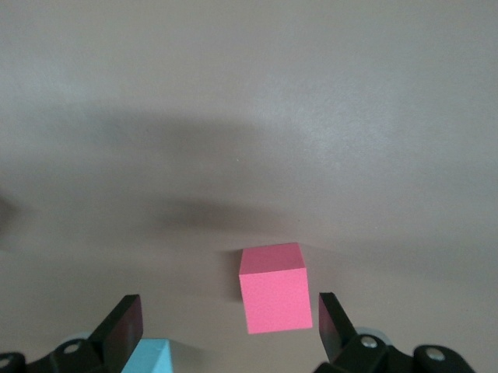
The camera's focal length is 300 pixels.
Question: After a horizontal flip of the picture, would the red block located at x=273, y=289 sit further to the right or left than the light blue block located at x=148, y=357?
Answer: Left

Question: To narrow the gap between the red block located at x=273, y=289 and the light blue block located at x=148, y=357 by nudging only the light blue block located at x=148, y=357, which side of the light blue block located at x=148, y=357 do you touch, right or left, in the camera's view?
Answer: Left

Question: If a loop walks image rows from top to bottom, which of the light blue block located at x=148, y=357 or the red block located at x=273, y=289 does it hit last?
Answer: The light blue block

